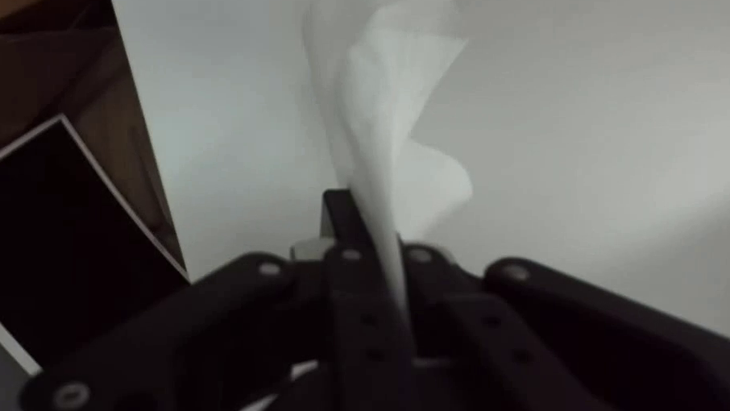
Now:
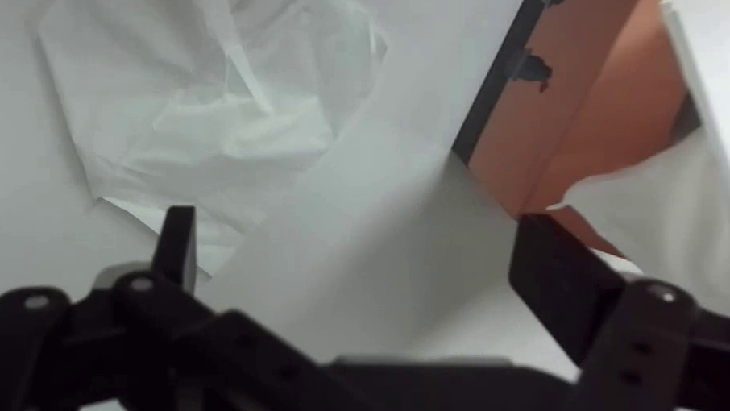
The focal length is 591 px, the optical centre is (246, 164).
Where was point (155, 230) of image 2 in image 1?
[437, 144]
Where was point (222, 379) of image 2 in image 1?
on the gripper
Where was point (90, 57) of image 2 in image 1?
out of view
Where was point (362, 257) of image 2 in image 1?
[700, 231]
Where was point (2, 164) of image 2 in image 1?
[280, 37]
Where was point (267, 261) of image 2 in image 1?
[567, 208]
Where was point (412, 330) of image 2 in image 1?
out of view
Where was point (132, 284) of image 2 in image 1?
on the gripper
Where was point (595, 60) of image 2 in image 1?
out of view
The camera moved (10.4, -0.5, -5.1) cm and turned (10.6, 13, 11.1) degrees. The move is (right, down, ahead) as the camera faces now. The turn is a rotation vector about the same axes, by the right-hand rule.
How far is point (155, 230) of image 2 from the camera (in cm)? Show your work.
Match in image 1: (437, 144)
Lens distortion: small
Without the rotation = (437, 144) rotated by (-10.6, -13, -11.1) degrees = (301, 230)
Parallax in x = 301 − 155 = 146 px
Pixels from centre = 301 − 246 = 55 px
Depth = (focal length × move right − pixels from centre × move ahead) / parallax = (591 × 10.4 − 55 × (-5.1)) / 146 = (6146.4 − (-280.5)) / 146 = 6426.9 / 146 = 44.0 cm
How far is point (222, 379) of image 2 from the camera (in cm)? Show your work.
Match in image 1: it moves with the camera, so can't triangulate
Depth by eye ≈ 8.5 cm
